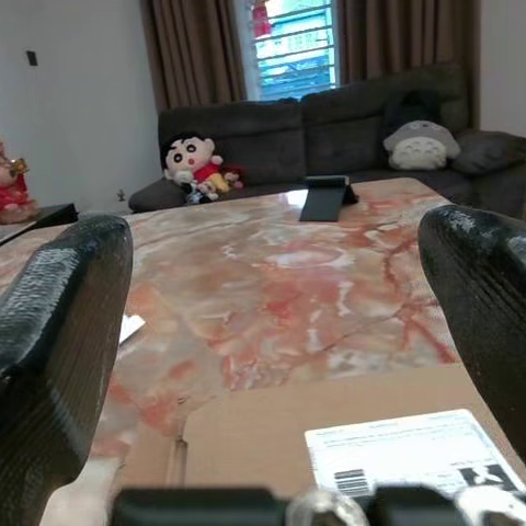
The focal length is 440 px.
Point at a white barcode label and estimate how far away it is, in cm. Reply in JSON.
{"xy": [442, 452], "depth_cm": 24.4}
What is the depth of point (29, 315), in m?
0.060
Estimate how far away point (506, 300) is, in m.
0.068
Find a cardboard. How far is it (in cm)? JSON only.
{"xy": [242, 438], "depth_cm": 27.6}
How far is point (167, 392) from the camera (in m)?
0.362
